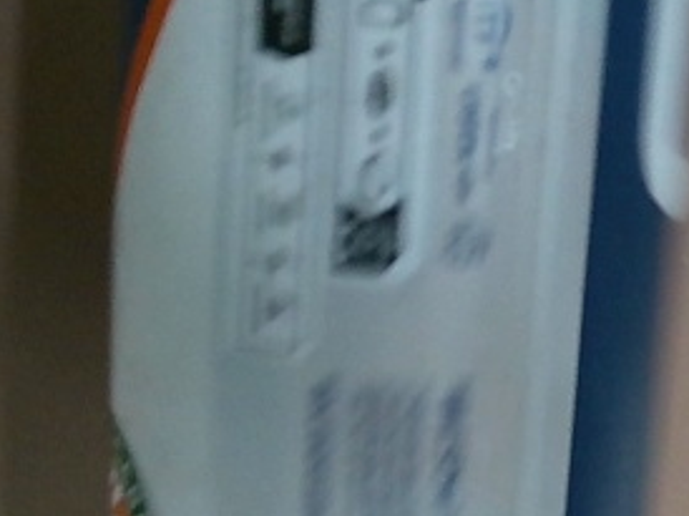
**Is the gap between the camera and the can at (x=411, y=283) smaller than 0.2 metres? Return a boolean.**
True

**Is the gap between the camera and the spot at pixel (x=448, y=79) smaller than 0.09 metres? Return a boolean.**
False

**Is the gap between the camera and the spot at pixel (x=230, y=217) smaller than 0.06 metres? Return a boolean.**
False

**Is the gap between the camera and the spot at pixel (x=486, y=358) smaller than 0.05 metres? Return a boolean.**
False

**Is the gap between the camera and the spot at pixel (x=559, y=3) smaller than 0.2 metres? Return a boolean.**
True

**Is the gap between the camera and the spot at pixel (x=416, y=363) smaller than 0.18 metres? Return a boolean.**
True

